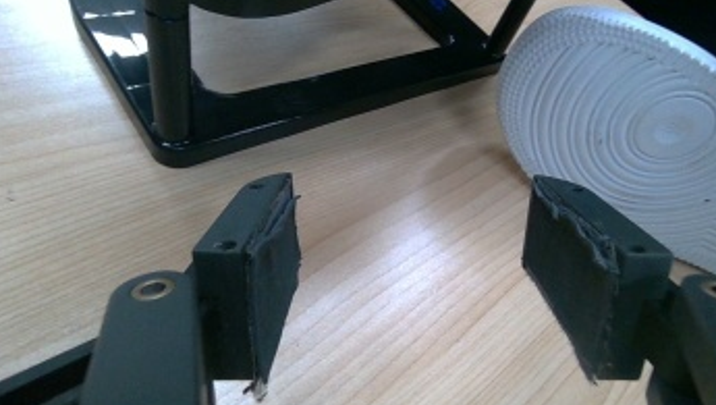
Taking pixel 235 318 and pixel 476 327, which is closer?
pixel 235 318

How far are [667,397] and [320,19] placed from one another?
31.4cm

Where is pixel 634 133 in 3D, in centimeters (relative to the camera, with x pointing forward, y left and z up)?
(22.9, -14.5, 3.6)

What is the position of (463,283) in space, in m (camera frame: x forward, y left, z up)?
(0.224, -0.054, -0.041)

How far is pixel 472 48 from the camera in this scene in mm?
337

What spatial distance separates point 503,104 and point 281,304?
20.0 centimetres

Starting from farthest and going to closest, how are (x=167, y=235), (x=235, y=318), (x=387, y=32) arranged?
(x=387, y=32) > (x=167, y=235) > (x=235, y=318)

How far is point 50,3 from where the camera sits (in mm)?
264

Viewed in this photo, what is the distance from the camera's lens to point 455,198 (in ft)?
0.85

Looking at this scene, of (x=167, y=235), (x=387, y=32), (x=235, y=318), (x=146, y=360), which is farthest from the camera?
(x=387, y=32)

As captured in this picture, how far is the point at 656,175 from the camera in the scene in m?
0.24

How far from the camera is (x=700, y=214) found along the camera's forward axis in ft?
0.79

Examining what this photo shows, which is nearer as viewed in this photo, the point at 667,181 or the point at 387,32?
the point at 667,181

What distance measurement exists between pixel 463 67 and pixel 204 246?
11.07 inches

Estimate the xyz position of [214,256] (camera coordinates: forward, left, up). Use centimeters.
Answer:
(7.8, 2.4, -0.9)

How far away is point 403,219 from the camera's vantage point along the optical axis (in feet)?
0.78

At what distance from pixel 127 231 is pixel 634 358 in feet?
0.62

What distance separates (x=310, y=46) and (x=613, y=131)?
0.19 metres

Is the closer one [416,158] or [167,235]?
[167,235]

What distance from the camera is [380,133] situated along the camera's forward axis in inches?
10.76

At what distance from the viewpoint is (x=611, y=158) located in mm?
242

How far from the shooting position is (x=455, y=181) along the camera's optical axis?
266 millimetres

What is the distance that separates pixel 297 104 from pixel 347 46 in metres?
0.09
